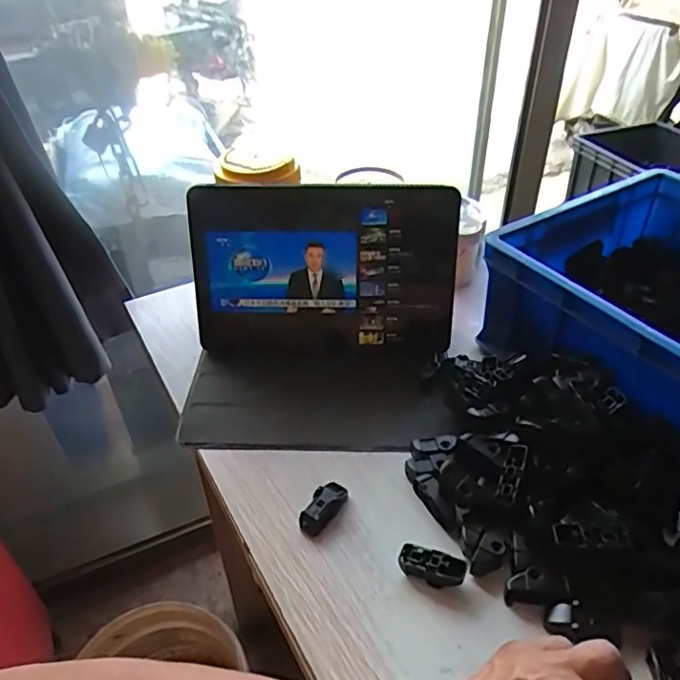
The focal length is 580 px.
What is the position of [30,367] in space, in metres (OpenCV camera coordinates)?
(-0.356, 0.031, 0.671)

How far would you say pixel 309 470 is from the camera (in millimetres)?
498

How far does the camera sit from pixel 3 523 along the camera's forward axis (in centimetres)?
118.7

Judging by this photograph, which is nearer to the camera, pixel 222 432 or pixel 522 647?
pixel 522 647

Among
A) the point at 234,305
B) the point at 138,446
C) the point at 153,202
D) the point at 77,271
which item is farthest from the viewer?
the point at 138,446

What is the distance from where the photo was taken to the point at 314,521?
444 millimetres

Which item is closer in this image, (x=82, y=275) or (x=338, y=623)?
(x=338, y=623)

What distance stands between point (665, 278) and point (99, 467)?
1.018 m

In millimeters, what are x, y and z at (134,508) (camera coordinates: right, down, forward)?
(-492, 403, 1395)

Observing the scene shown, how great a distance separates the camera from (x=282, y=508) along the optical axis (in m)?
0.470

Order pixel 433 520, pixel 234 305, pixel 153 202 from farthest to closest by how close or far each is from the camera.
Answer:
pixel 153 202, pixel 234 305, pixel 433 520

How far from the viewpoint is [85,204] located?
1057 mm

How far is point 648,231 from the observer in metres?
0.668

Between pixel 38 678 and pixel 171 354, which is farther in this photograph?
pixel 171 354

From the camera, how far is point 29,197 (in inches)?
22.31

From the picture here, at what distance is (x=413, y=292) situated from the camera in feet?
1.901

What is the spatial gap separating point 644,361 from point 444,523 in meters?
0.193

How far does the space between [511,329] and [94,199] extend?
2.586ft

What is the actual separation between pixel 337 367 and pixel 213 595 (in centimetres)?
80.0

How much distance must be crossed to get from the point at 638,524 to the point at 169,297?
504 millimetres

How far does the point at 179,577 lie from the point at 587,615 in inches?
40.14

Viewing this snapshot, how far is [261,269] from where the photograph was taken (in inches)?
22.46

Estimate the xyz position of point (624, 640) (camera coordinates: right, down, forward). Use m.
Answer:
(0.183, 0.193, 0.376)
